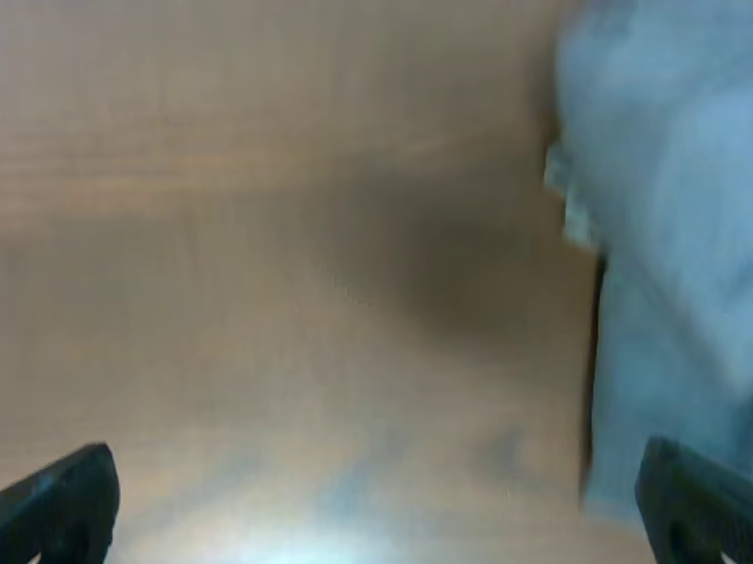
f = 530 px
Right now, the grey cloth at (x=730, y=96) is 0.258 m from the gripper tips.
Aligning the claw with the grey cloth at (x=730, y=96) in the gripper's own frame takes 0.166 m to the right and 0.052 m up.
